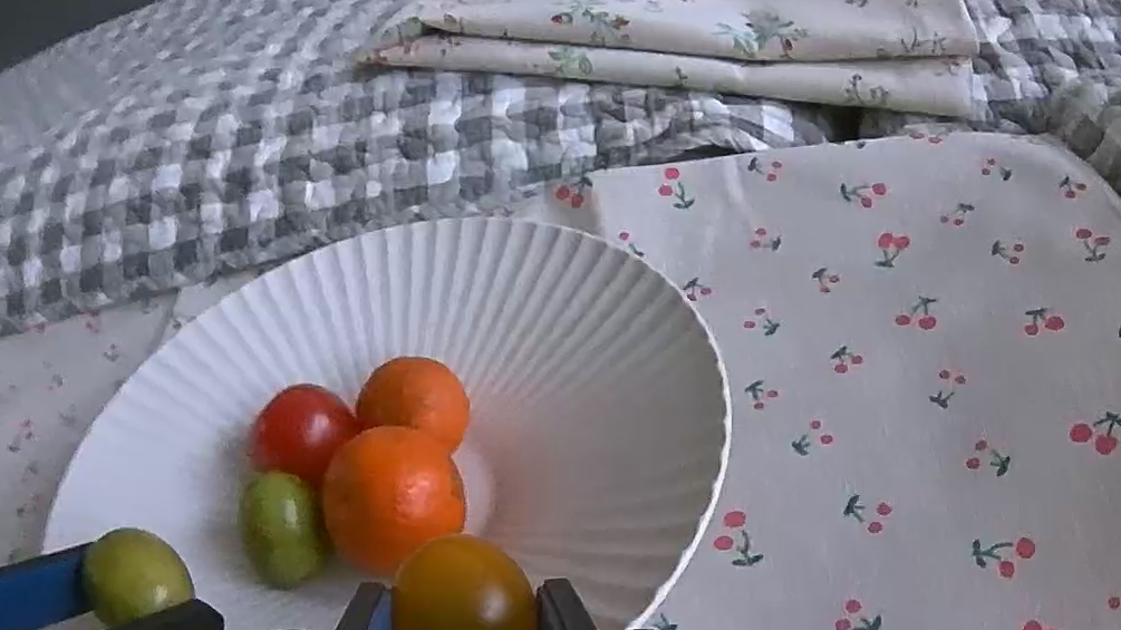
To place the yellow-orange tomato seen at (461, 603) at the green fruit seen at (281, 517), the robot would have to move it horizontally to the left in the image.
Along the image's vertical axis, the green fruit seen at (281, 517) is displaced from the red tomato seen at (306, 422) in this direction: down.
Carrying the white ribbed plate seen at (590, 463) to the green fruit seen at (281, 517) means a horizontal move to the left in the frame.
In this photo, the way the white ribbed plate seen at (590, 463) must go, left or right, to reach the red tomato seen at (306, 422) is left.
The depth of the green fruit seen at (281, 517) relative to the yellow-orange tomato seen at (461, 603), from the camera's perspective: farther.
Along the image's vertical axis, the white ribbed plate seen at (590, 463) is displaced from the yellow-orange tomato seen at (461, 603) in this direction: up.
